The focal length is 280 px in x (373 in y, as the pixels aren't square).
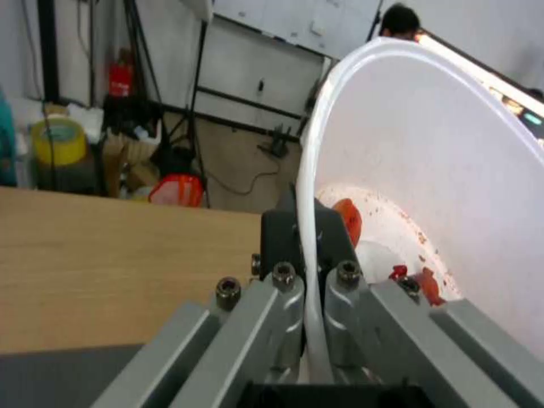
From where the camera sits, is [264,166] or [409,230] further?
[264,166]

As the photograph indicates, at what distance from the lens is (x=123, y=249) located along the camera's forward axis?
519 millimetres

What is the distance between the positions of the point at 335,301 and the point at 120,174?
1.80 metres

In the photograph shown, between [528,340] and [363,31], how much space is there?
9.928ft

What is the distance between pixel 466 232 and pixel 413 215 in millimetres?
39

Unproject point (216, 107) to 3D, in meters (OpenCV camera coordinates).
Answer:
(-0.564, -0.742, 2.777)

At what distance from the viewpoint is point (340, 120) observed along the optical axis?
190 mm

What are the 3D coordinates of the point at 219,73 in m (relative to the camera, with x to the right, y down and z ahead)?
(-0.511, -0.954, 2.645)

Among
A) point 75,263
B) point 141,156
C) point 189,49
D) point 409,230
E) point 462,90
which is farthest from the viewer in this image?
point 189,49

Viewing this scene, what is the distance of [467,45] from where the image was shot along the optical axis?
8.968 ft

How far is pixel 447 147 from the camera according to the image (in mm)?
210

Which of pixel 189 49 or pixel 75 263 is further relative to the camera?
pixel 189 49

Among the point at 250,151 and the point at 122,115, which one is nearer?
the point at 122,115

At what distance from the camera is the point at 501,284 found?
0.653 ft

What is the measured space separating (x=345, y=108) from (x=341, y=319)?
0.401 ft

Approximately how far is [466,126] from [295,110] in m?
2.96

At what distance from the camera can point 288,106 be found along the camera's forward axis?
9.894 feet

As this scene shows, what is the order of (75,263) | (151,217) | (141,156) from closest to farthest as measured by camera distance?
1. (75,263)
2. (151,217)
3. (141,156)

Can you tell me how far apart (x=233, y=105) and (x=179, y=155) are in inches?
35.11

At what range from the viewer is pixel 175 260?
1.787 ft

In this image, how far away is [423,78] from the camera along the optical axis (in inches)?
7.46

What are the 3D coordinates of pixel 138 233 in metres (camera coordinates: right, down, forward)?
(-0.271, 0.044, 0.556)

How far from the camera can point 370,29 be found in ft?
9.09
